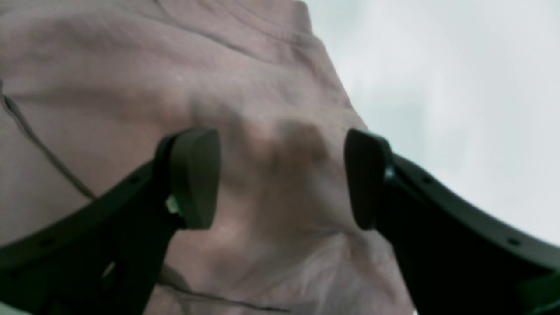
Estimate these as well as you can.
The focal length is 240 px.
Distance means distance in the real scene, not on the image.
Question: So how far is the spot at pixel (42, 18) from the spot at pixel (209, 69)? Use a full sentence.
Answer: The segment joining the spot at pixel (42, 18) and the spot at pixel (209, 69) has a length of 98 mm.

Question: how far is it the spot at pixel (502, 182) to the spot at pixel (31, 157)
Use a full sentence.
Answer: The spot at pixel (502, 182) and the spot at pixel (31, 157) sit about 299 mm from each other.

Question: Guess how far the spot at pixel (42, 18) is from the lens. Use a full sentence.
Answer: The distance between the lens and the spot at pixel (42, 18) is 135 mm.

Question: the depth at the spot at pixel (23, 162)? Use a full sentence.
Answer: The spot at pixel (23, 162) lies at roughly 133 mm from the camera.

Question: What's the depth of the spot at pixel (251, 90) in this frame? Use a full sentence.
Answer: The camera is separated from the spot at pixel (251, 90) by 137 mm.

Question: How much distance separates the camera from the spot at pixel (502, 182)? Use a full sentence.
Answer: The spot at pixel (502, 182) lies at roughly 167 mm from the camera.

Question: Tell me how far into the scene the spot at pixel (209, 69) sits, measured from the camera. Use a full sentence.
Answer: Along the camera's viewing axis, the spot at pixel (209, 69) is 146 mm out.

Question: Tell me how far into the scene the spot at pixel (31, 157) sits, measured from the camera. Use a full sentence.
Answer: Measured from the camera, the spot at pixel (31, 157) is 134 mm away.

